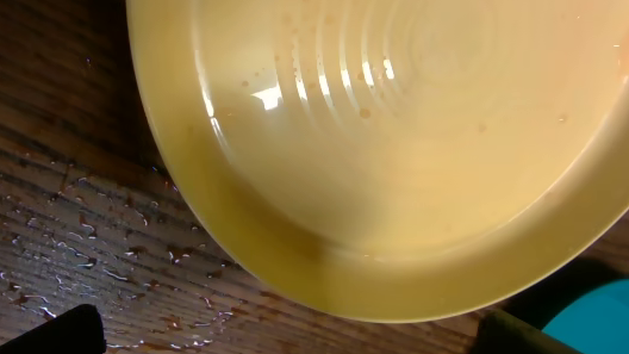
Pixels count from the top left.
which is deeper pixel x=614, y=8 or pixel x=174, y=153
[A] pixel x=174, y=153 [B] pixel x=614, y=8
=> [B] pixel x=614, y=8
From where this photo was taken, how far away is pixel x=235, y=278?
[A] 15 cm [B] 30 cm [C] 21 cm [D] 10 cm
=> [A] 15 cm
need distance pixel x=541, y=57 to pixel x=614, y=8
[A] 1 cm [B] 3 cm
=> [B] 3 cm
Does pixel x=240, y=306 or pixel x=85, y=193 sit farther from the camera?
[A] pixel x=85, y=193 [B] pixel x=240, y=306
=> [B] pixel x=240, y=306
